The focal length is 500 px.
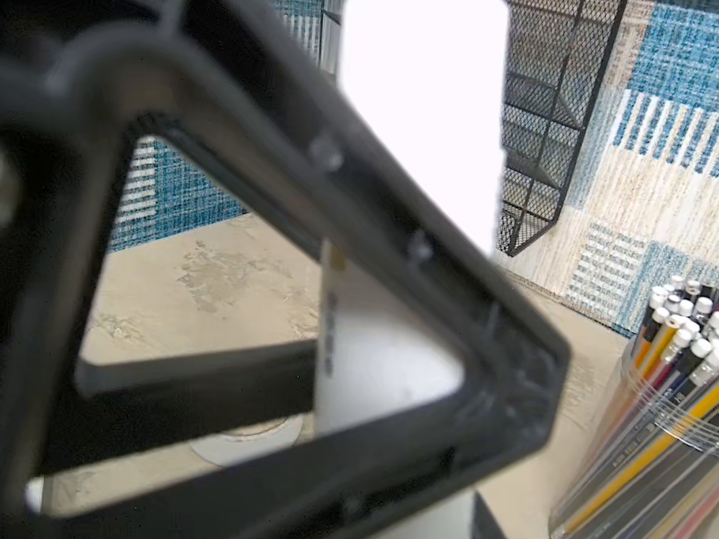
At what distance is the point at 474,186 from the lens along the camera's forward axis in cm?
6.4

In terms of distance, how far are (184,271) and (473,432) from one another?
1.797 feet

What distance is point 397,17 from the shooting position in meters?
0.06

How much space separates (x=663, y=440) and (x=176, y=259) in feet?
1.64

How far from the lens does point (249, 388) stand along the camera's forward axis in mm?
85

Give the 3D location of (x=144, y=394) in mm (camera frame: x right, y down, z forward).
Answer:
(-32, 17, 78)

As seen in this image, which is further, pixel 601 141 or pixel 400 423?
pixel 601 141

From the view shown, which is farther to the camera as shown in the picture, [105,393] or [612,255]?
[612,255]

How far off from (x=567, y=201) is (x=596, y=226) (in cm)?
4.5

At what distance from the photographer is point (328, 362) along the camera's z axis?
6.8 cm

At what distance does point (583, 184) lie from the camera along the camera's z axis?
0.61 metres

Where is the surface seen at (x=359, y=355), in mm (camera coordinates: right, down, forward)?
(0, 10, 65)

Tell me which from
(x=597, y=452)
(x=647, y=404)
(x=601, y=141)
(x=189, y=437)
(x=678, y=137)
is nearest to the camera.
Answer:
(x=189, y=437)

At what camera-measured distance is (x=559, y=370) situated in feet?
0.22

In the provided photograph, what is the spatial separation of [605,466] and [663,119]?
39.8 cm

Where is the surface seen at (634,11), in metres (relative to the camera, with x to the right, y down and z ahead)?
(0.300, -0.263, 0.521)

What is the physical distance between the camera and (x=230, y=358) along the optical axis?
0.284ft

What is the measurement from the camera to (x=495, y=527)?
8.5 centimetres

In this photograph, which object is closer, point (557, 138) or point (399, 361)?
point (399, 361)

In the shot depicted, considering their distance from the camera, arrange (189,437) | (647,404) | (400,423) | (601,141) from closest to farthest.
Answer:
1. (400,423)
2. (189,437)
3. (647,404)
4. (601,141)

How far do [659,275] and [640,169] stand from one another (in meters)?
0.12

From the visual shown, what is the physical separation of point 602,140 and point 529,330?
1.976ft

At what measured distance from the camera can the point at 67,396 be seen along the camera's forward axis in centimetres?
7.3
